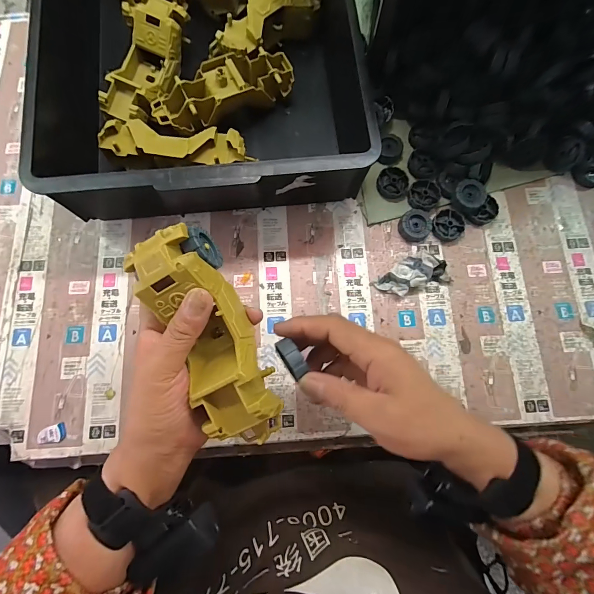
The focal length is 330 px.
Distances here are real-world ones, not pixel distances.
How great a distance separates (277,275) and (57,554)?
29.8 cm

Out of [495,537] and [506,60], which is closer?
[495,537]

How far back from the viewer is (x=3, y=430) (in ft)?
1.147

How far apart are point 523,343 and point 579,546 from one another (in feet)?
0.711

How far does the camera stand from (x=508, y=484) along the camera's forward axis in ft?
0.760

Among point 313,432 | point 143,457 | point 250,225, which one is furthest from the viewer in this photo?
point 250,225

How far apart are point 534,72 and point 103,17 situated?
57.9 centimetres

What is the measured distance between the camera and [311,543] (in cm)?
28.0

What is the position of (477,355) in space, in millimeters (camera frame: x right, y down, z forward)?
(208, 68, 378)

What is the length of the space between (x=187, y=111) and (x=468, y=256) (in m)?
0.385

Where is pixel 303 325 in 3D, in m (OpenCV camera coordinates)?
(0.005, 0.022, 0.256)

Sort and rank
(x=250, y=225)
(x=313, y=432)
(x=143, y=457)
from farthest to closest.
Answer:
(x=250, y=225) → (x=313, y=432) → (x=143, y=457)

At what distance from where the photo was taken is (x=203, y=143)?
36.8 cm

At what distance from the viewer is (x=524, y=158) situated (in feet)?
1.369

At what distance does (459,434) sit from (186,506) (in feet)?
0.716

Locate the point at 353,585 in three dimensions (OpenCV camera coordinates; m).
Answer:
(0.041, 0.211, 0.240)

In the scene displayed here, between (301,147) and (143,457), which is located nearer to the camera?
(143,457)

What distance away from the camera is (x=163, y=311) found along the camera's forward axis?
242 millimetres

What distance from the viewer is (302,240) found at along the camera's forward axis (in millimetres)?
406

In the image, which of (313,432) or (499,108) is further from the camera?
(499,108)

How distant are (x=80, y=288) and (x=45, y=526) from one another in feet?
0.798

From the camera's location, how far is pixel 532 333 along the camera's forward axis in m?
0.382

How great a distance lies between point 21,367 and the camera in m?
0.363
